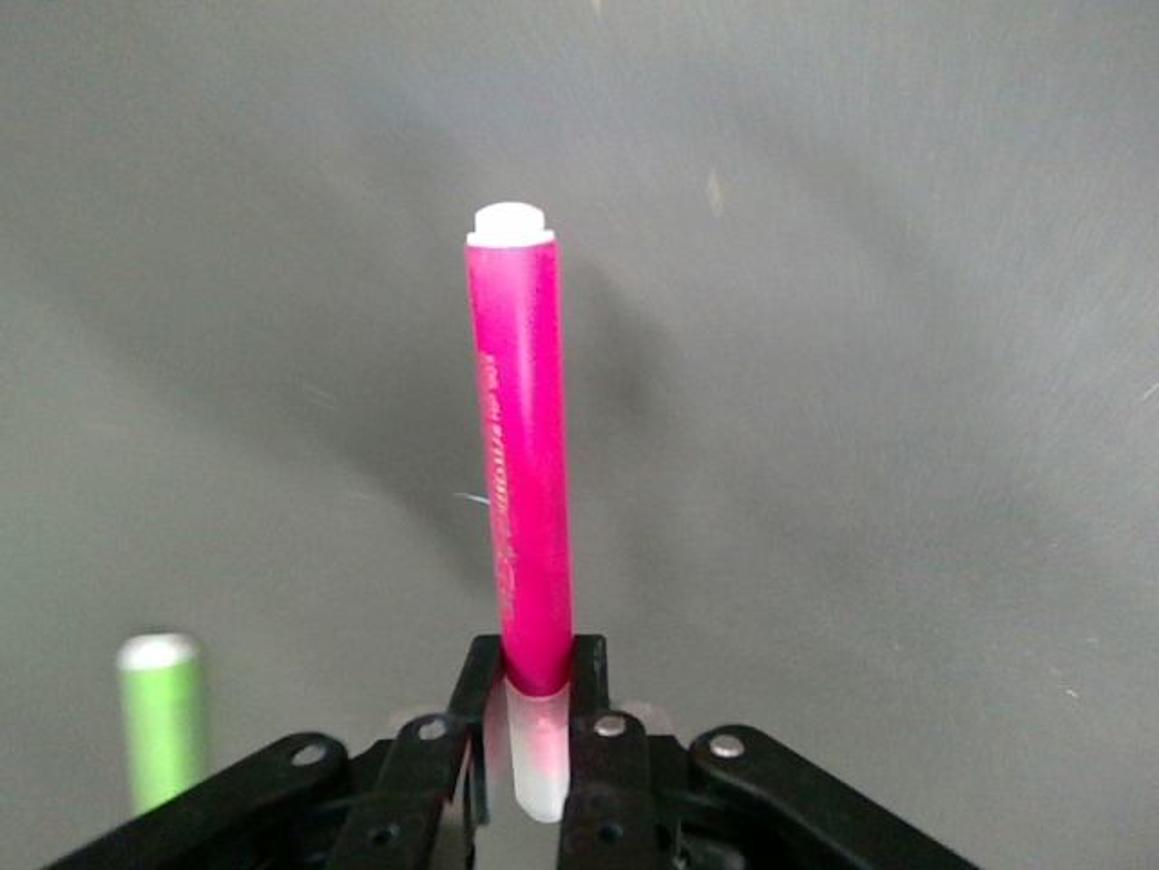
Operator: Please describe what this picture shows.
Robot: A black gripper holds a bright pink marker with a white end above a grey surface, while a blurry green cylindrical object with a white top is visible at the lower left.
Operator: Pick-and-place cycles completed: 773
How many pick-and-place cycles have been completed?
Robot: A total of 773 pick-and-place cycles have been completed.
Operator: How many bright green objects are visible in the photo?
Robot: There is one bright green object visible.
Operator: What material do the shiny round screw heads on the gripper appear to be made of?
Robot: The screw heads appear to be made of metal.
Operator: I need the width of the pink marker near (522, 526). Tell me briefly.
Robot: Something like 1.3 centimetres.
